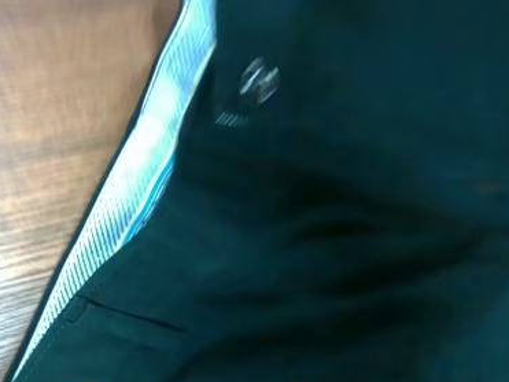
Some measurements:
Q: Tell me if the small snap button at [258, 83] would slide into a 30 mm opening without touching the sides.
A: yes
Q: What's the distance to the small snap button at [258, 83] from the camera position (millimetres)?
A: The depth of the small snap button at [258, 83] is 194 mm.
Q: Give the 3D distance separating the cloth at [377, 256] and the small snap button at [258, 83]. [millimetres]
A: The actual distance between the cloth at [377, 256] and the small snap button at [258, 83] is close to 103 mm.
